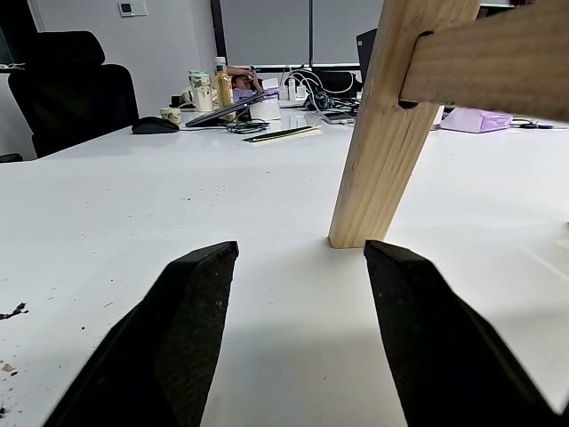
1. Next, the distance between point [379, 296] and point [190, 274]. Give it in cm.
Roughly 5.9 centimetres in a straight line.
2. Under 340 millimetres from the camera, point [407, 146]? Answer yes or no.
Yes.
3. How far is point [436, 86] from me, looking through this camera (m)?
Depth: 0.109 metres.
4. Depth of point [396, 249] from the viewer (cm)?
It's 8.7 centimetres away.
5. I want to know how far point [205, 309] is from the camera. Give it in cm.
7.4 centimetres, roughly.
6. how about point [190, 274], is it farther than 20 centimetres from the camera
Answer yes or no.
No.
